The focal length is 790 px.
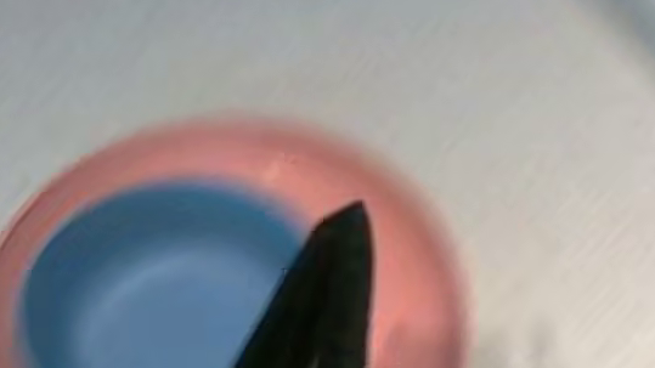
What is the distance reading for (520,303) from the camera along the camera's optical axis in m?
0.377

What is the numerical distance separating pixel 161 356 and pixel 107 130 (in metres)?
0.133

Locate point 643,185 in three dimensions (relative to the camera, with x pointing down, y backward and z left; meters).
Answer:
(0.000, -0.420, -0.176)

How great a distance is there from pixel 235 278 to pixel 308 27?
172 millimetres

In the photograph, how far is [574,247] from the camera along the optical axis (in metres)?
0.397

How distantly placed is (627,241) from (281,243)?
18.3cm

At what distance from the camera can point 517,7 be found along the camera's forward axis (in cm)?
49.1

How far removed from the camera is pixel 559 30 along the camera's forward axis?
1.585 feet

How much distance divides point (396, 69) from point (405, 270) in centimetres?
13.6

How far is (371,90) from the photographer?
1.470 ft

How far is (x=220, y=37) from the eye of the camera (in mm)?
465

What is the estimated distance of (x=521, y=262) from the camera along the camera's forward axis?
0.390 m

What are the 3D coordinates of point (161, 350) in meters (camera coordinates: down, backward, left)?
(0.071, -0.347, 0.068)

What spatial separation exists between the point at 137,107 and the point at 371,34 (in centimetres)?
13.5

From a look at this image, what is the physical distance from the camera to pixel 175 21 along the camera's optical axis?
46.8 centimetres

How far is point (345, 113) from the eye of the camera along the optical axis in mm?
439

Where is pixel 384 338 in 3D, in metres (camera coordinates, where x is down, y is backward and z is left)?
(0.070, -0.356, -0.026)
